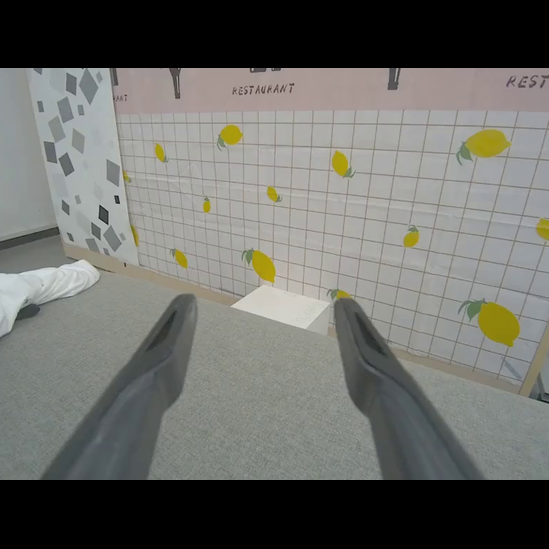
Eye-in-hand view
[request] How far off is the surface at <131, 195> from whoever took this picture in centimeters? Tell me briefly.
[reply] The depth of the surface at <131, 195> is 124.5 cm.
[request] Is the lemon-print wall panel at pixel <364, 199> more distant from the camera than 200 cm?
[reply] No.
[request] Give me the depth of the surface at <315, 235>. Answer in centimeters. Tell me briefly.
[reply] The depth at the surface at <315, 235> is 93.2 cm.
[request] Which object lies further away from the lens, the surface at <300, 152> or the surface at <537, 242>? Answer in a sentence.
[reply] Checking the surface at <300, 152> against the surface at <537, 242>, the farther from the camera turns out to be the surface at <300, 152>.
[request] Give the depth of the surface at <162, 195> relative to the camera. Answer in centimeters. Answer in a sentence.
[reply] The distance from the camera to the surface at <162, 195> is 116.5 cm.
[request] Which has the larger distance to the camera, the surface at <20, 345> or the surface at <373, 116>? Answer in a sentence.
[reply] Measured from the camera, the farther of the surface at <20, 345> and the surface at <373, 116> is the surface at <373, 116>.
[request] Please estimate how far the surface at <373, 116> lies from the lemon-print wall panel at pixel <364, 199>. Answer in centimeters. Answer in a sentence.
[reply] Between the surface at <373, 116> and the lemon-print wall panel at pixel <364, 199>, the distance is 18.0 cm.
